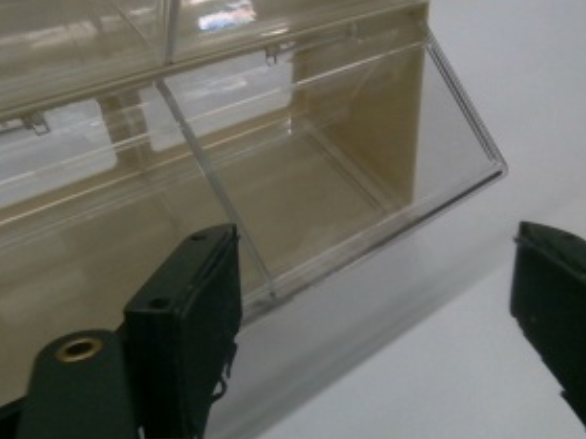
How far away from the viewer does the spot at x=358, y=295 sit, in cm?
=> ~26.0 cm
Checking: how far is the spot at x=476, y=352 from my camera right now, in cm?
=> ~23.8 cm
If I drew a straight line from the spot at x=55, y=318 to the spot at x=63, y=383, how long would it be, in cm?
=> ~20.8 cm
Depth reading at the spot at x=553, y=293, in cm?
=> ~8.0 cm
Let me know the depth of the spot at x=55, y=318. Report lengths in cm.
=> ~24.6 cm
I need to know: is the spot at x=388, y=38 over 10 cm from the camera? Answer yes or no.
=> Yes
